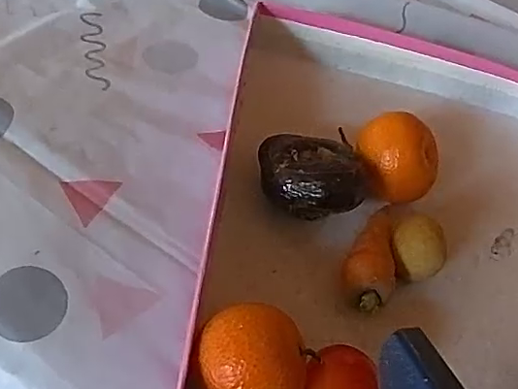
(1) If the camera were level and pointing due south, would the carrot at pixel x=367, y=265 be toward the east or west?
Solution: west
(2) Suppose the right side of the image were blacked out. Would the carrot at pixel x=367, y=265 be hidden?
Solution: yes
